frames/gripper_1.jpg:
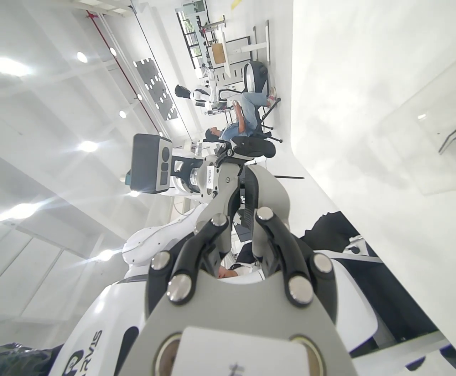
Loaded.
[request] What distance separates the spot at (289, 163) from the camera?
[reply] 8.7 ft
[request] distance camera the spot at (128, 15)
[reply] 16.3 ft
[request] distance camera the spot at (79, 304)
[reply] 10.8 ft
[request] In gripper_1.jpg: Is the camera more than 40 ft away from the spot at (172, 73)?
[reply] no
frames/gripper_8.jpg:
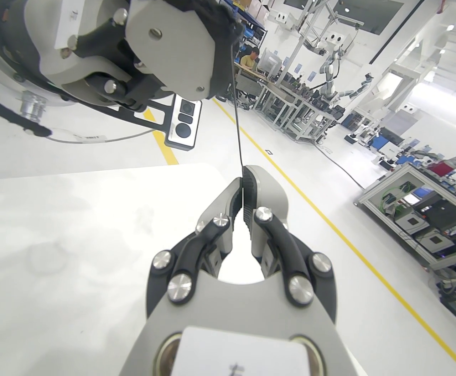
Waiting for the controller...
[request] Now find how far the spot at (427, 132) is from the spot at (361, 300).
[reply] 19.3 ft
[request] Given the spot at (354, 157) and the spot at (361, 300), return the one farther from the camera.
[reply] the spot at (354, 157)
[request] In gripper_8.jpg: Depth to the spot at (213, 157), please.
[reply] 6.2 ft
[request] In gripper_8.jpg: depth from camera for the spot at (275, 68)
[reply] 12.7 ft
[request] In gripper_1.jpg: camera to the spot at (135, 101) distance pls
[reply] 19.0 ft
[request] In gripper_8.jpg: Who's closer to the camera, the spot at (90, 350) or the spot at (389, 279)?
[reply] the spot at (90, 350)
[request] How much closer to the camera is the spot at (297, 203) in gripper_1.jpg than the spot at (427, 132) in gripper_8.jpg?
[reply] 6.2 ft
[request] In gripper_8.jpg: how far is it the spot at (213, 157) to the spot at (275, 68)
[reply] 11.0 ft
